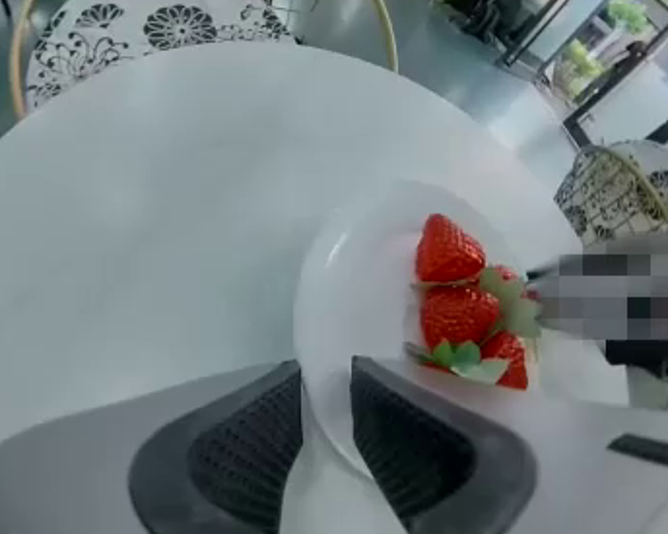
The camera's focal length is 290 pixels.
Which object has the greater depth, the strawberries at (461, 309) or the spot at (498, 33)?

The spot at (498, 33), by depth.

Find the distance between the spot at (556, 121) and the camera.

2.41 m, roughly.

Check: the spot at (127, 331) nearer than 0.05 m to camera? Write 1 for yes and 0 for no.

0

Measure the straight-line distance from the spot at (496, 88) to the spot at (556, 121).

It's about 0.91 m.

